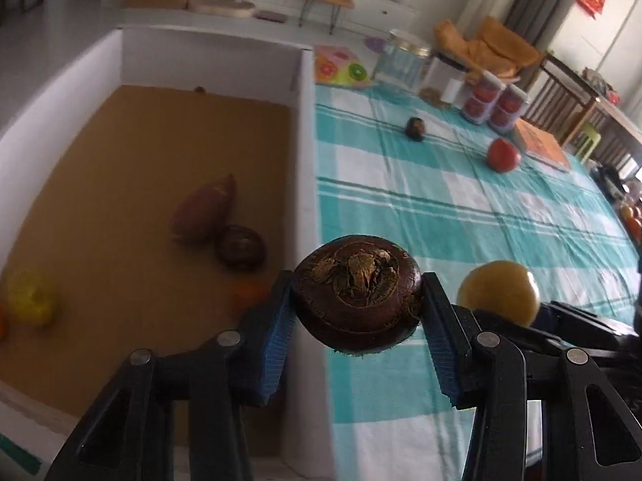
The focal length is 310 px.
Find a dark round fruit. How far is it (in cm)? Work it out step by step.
Position in the image: (358, 289)
Edges: (293, 296), (420, 293)
Span in pixels = √((420 − 293)² + (296 − 293)²) = 127 px
Real span ≈ 4.5 cm
Distance from the camera = focal length × real span / span in pixels = 310 × 4.5 / 127 = 11.0 cm
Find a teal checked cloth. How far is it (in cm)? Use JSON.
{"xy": [434, 198], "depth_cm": 43.4}
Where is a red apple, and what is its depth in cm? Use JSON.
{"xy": [504, 157], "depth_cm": 53.5}
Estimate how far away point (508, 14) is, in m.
2.29
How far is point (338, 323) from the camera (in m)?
0.10
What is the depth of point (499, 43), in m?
2.14
